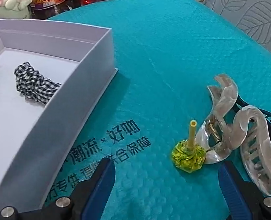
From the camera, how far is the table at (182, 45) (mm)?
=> 257 mm
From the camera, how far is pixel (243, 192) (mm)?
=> 76 mm
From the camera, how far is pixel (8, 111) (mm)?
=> 200 mm
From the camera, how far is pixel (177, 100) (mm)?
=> 204 mm
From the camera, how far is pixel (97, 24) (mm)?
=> 289 mm
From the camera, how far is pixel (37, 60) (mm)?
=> 249 mm
